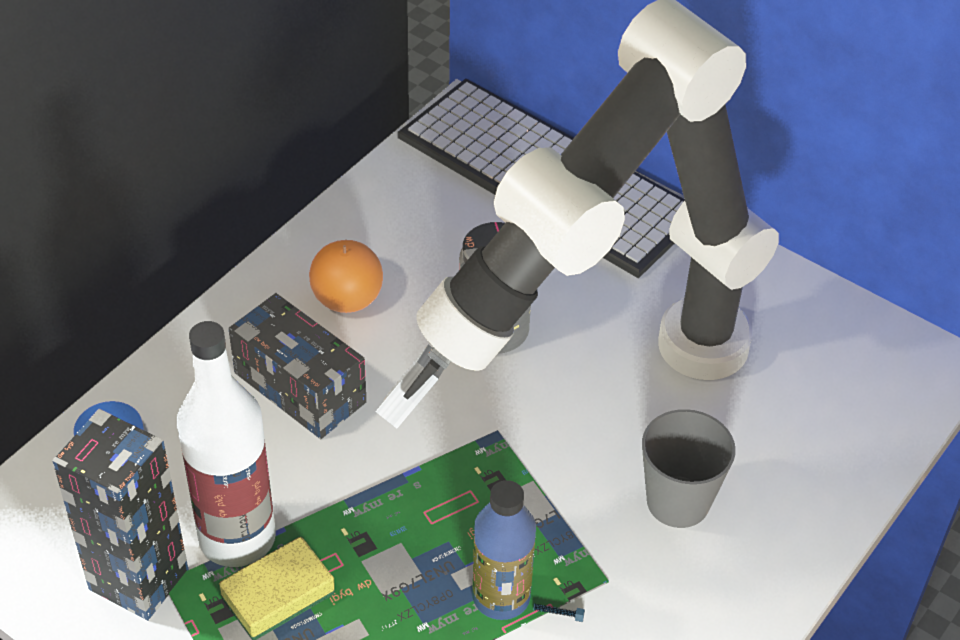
Question: What does the cup @ (685,458) measure across? Round it. Write numbers in words.
Answer: Nine centimetres

Question: Estimate depth: the cup @ (685,458). Round it. Write numbers in words.
Answer: One hundred seventy-one centimetres

Question: Distance between the bottle @ (503,553) and the box @ (122,513) please
Round it. Write numbers in words.
Answer: Thirty-four centimetres

Question: How far should the jaws open to grab the bottle @ (503,553)? Round it. Write numbers in words.
Answer: Five centimetres

